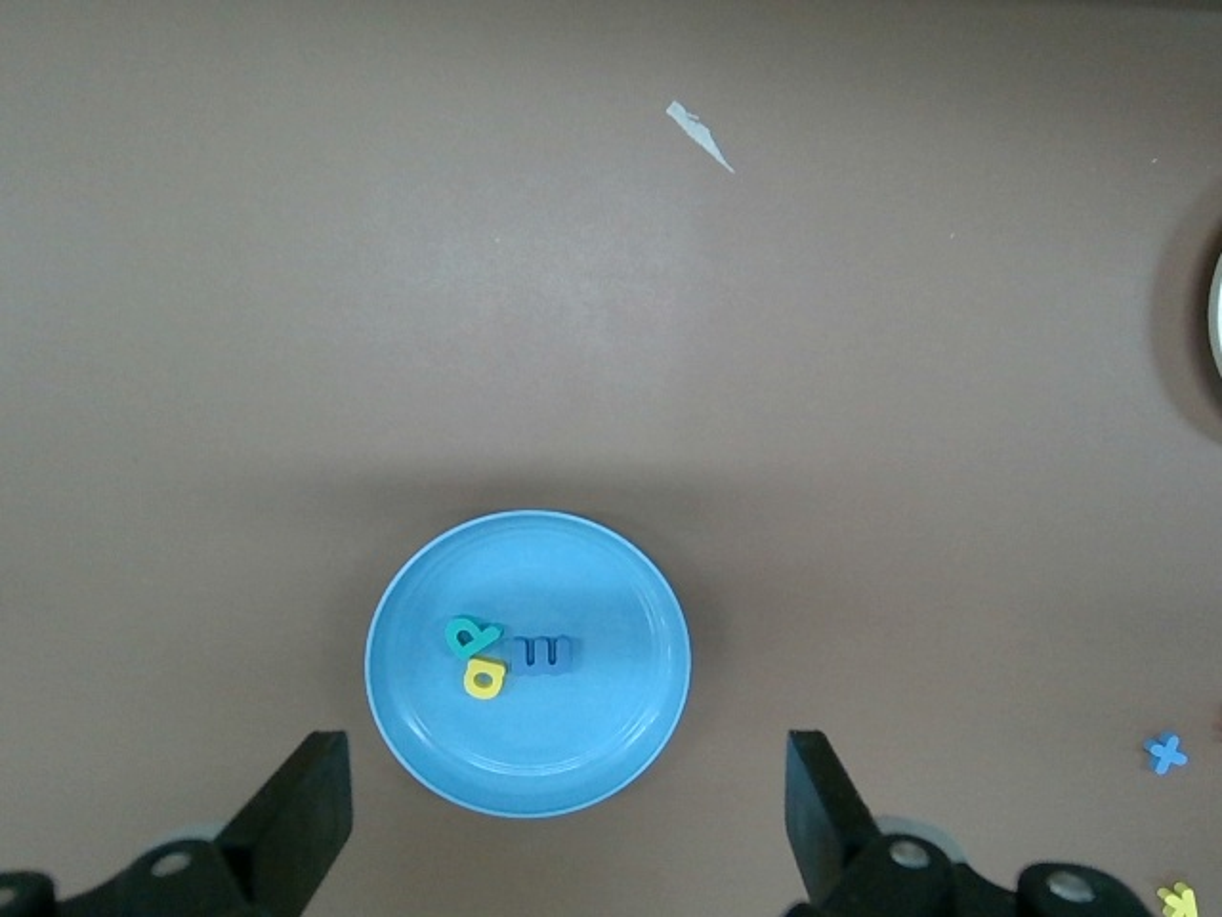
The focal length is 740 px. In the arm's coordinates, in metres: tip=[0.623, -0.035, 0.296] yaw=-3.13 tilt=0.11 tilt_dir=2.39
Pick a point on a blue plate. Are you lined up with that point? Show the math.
Blue plate: pixel (575, 725)
Going straight down, the gripper lands at: (563, 489)
Error right in the picture ≈ 0.002 m
Error up in the picture ≈ -0.152 m
Picture right, in the arm's axes = (cos(yaw), sin(yaw)) = (cos(-3.13), sin(-3.13)) = (-1.000, -0.012)
Picture up, in the arm's axes = (-sin(yaw), cos(yaw)) = (0.012, -1.000)
Move = error right × picture right + error up × picture up = 0.002 × (-1.000, -0.012) + (-0.152) × (0.012, -1.000) = (-0.004, 0.152) m
New position = tip + move = (0.623, -0.035) + (-0.004, 0.152) = (0.619, 0.117) m
Length of the move = √((-0.004)² + 0.152²) = 0.152 m
Lined up (within 0.02 m)? 0.152 ≥ 0.02, so no
